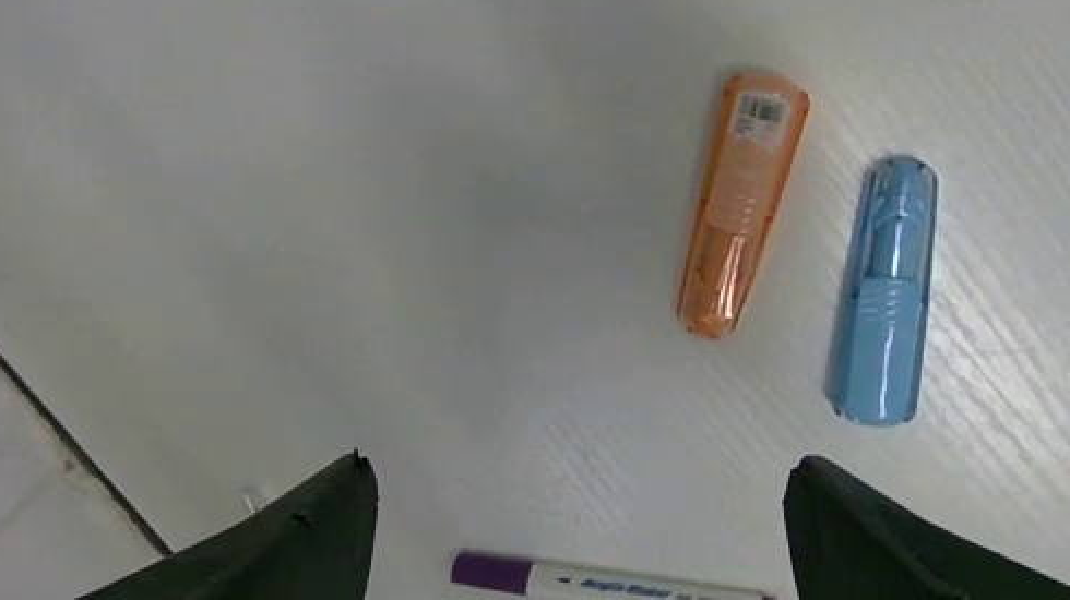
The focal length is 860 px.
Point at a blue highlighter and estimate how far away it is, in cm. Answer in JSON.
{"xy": [874, 391], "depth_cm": 27.5}
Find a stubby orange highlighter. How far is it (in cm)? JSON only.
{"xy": [763, 110], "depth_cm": 26.2}
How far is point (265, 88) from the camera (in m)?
0.302
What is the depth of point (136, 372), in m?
0.340
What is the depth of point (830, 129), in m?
0.271
